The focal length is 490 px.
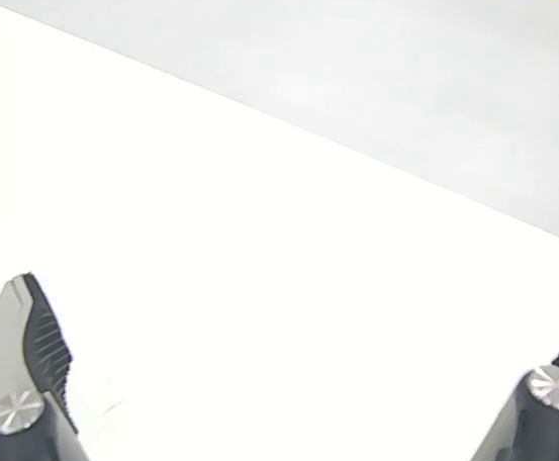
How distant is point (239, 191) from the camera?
1.450 ft

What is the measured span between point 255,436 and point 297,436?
0.097 ft

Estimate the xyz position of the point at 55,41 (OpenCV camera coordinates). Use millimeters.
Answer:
(-268, -223, 584)

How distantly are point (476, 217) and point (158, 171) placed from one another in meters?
0.29

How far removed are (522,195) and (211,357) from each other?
993 mm

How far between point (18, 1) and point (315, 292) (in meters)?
1.68

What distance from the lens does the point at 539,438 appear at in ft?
0.23

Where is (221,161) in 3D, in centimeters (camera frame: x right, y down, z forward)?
(-5.7, -6.5, 46.3)

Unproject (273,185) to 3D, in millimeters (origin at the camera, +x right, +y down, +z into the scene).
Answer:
(-8, -40, 441)

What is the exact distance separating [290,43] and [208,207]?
3.737 ft

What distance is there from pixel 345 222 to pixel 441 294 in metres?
0.10

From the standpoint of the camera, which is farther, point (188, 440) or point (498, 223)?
point (498, 223)

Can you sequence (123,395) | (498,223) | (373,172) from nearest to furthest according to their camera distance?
(123,395) → (498,223) → (373,172)

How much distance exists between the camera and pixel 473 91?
130.3cm

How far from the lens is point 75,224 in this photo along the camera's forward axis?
0.44 meters

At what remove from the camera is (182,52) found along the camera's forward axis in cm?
143.6

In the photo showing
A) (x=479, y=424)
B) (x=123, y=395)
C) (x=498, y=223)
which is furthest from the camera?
(x=498, y=223)

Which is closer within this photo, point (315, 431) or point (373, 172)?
point (315, 431)

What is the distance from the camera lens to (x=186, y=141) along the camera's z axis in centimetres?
48.1

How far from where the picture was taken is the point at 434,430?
0.32 metres

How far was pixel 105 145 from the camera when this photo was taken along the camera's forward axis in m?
0.49

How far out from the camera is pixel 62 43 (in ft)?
1.91

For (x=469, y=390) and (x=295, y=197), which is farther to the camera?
(x=295, y=197)
